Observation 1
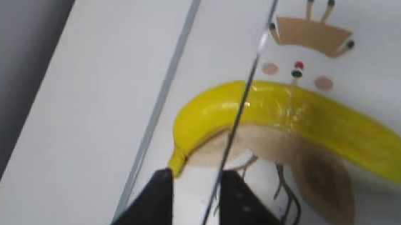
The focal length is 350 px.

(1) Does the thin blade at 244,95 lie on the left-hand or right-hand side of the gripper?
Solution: right
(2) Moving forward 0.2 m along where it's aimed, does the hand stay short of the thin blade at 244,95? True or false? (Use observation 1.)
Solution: false
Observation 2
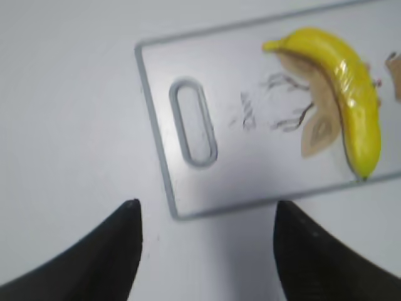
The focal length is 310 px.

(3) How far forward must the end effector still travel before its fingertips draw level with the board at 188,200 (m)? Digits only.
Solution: 0.203
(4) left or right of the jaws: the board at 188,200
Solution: left
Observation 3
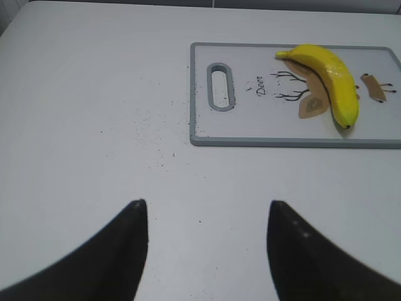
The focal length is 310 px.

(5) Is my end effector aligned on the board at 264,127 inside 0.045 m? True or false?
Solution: false
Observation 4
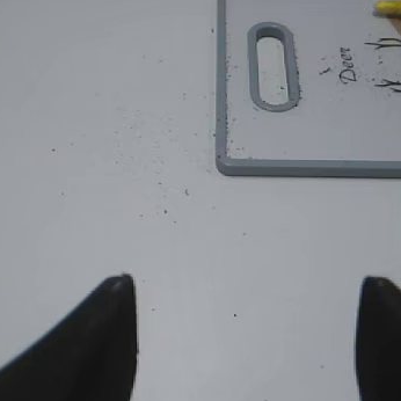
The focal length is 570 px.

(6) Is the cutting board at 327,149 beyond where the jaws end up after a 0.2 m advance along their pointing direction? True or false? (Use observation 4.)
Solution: true
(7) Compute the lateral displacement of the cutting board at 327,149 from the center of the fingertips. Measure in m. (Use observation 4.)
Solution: right: 0.063
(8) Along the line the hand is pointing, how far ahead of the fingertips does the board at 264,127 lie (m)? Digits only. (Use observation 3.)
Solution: 0.307
